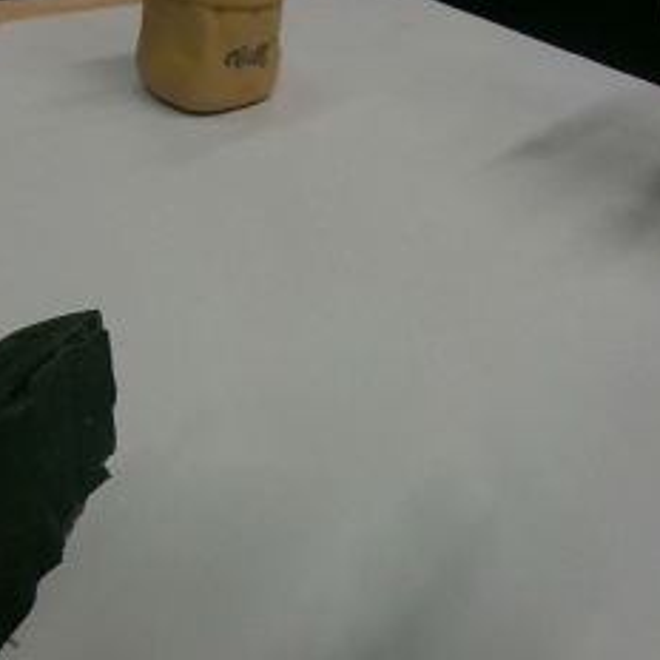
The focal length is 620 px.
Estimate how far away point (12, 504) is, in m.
0.067
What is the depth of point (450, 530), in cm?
18.3
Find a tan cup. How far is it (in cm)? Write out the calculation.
Position in the image: (209, 55)
Edges: (137, 45), (277, 45)
Span in pixels = 277 - 137 = 140 px
Real span ≈ 7.8 cm
Distance from the camera = focal length × real span / span in pixels = 620 × 7.8 / 140 = 34.5 cm
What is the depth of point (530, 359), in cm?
24.6
